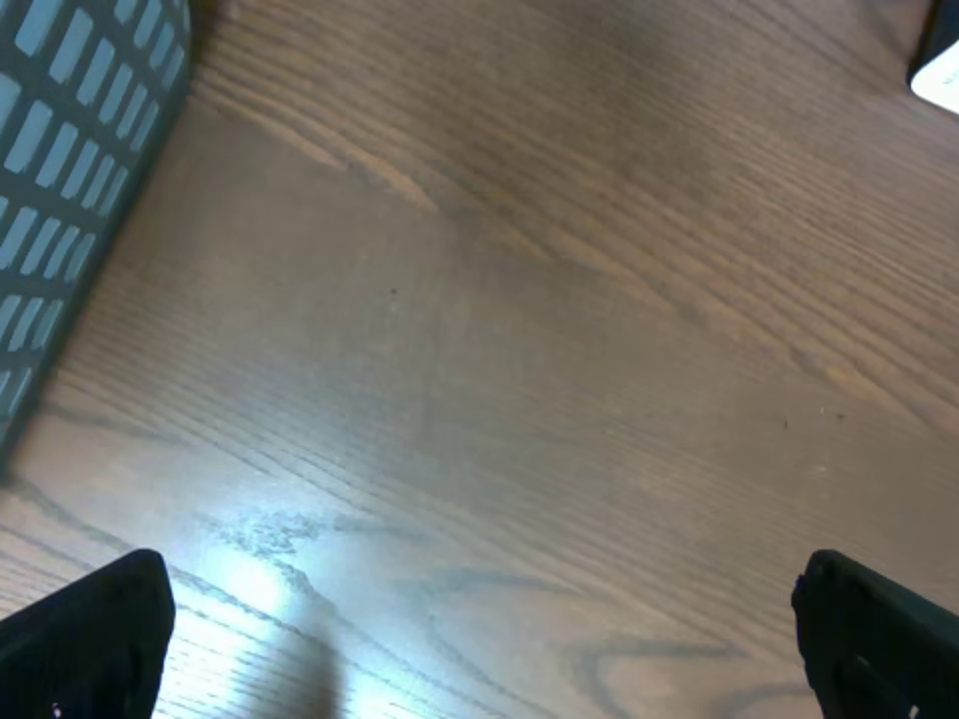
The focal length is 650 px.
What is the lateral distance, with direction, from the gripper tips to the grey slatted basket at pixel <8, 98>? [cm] 15.5 centimetres left.
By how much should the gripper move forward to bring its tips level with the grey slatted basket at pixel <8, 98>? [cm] 15.9 centimetres.
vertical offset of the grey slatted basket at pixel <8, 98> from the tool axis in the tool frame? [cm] 5.7 centimetres up.
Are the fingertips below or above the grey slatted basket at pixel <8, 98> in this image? Below.
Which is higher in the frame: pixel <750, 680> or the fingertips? The fingertips.
